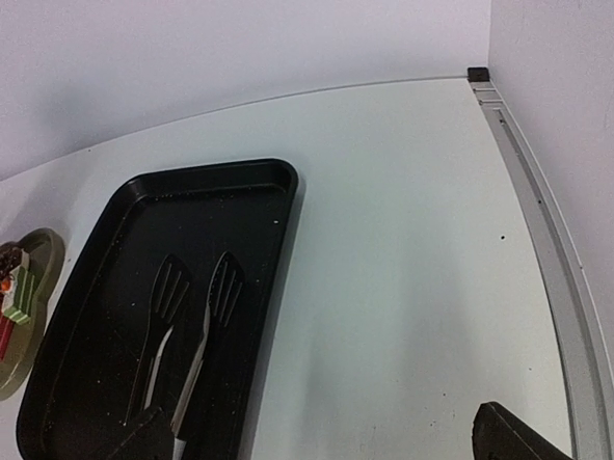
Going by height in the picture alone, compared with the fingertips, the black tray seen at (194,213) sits higher.
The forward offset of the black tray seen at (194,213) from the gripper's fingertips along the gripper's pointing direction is 11.2 in.
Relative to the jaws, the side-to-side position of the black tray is 5.3 in to the left.
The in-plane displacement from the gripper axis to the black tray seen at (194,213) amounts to 5.3 in to the left and 1.5 in down.
